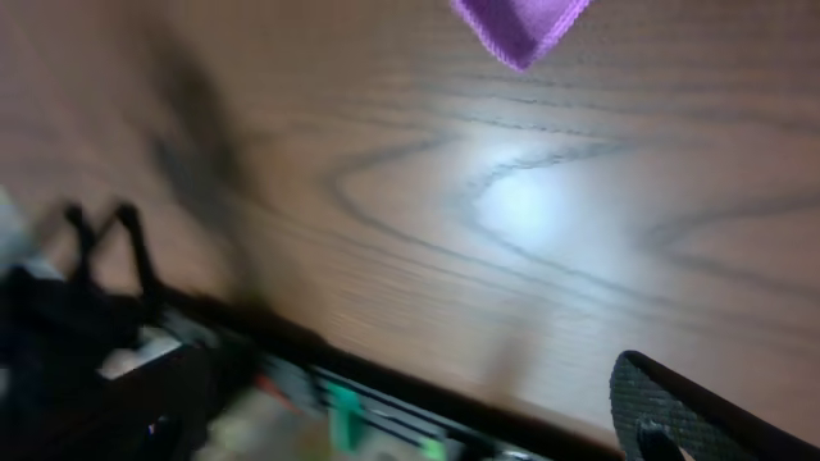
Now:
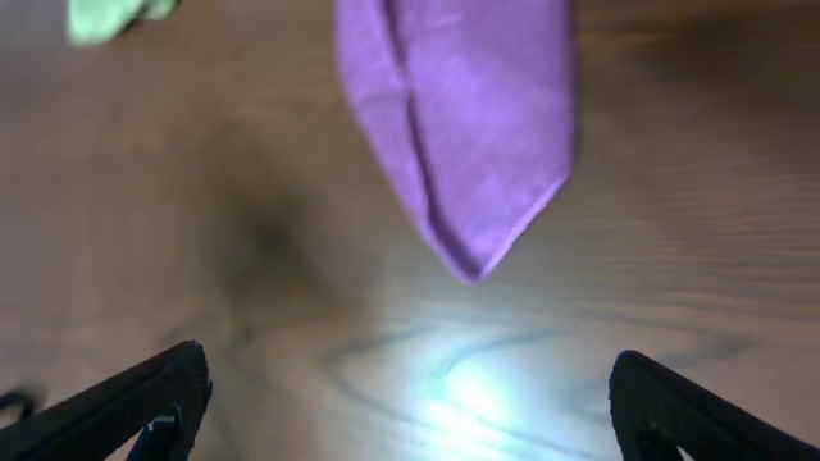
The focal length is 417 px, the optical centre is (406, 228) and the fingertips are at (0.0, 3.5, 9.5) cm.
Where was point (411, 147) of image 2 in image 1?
out of view
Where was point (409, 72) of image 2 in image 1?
out of view
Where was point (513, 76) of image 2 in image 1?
out of view
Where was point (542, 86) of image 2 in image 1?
out of view
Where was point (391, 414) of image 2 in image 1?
[405, 239]
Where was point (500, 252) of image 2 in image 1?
[563, 21]
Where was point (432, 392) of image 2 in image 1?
[459, 218]
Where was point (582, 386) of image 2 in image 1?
[675, 220]
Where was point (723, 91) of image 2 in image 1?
out of view
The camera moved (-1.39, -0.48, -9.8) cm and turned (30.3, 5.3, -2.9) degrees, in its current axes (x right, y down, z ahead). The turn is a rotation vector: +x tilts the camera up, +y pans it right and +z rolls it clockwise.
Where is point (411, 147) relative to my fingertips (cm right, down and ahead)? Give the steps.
Same point in image 1: out of view, so can't triangulate
Estimated depth ≈ 30.0 cm
Right of the camera = (x - centre x) * depth / focal length = (411 - 406) * 30.0 / 417 = 0.4 cm
Down from the camera = (y - centre y) * depth / focal length = (147 - 228) * 30.0 / 417 = -5.8 cm
From the fingertips = (right, down, depth) - fingertips = (0.4, -5.8, 30.0) - (0.0, 3.5, 9.5) = (0.4, -9.3, 20.5) cm
Would the fingertips close on that exact spot? no
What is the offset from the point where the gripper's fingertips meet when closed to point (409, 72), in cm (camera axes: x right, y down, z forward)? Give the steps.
Same point in image 1: out of view, so can't triangulate
Estimated depth ≈ 30.8 cm
Right of the camera = (x - centre x) * depth / focal length = (409 - 406) * 30.8 / 417 = 0.2 cm
Down from the camera = (y - centre y) * depth / focal length = (72 - 228) * 30.8 / 417 = -11.5 cm
From the fingertips = (right, down, depth) - fingertips = (0.2, -11.5, 30.8) - (0.0, 3.5, 9.5) = (0.2, -15.0, 21.3) cm
Would the fingertips close on that exact spot? no
